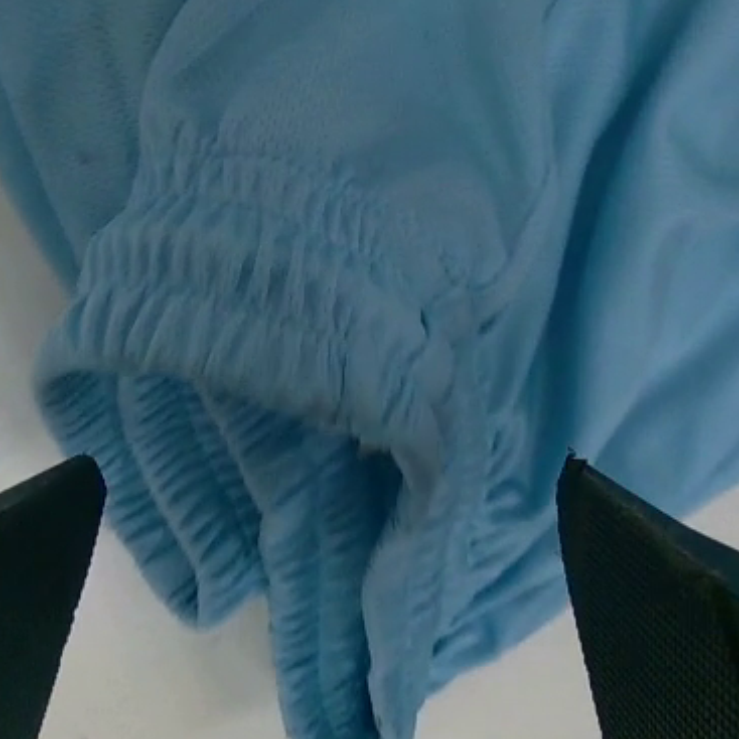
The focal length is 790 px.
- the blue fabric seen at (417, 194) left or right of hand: Right
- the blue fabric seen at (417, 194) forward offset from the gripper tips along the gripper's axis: 5.3 centimetres
